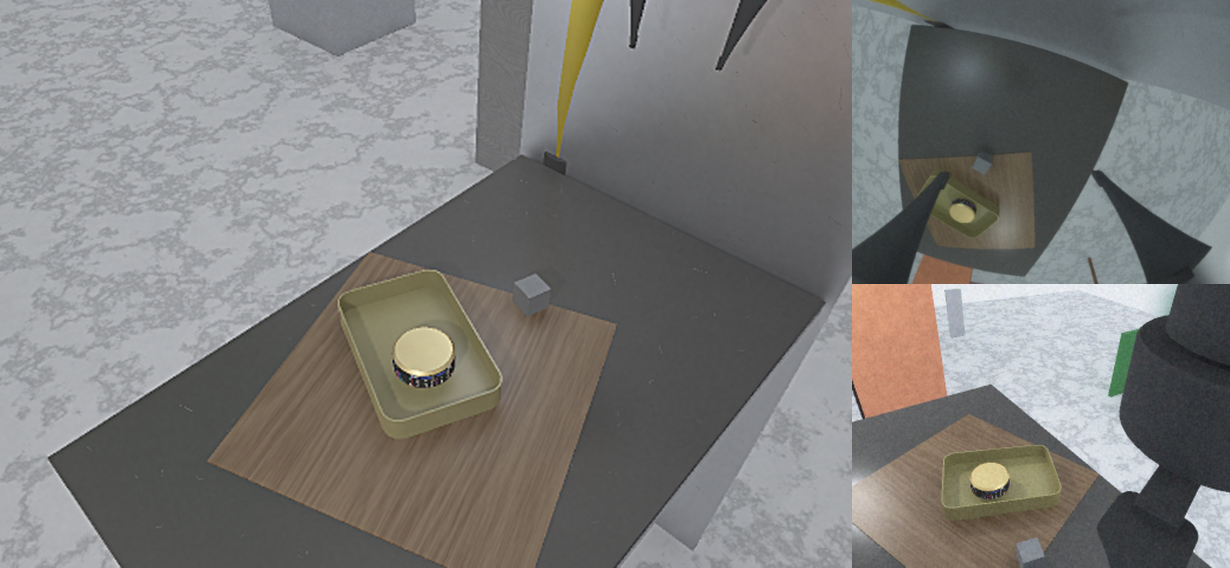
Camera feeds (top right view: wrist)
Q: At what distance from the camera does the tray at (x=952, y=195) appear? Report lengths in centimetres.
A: 52.4 centimetres.
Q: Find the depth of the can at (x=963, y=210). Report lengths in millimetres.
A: Approximately 509 millimetres.
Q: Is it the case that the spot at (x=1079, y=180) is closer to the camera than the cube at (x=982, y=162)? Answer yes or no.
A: no
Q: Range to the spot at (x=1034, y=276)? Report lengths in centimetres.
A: The camera is 225.5 centimetres from the spot at (x=1034, y=276).
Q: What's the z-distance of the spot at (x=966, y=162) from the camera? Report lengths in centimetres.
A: Roughly 48.7 centimetres.
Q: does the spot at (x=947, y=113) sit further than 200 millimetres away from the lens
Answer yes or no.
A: yes
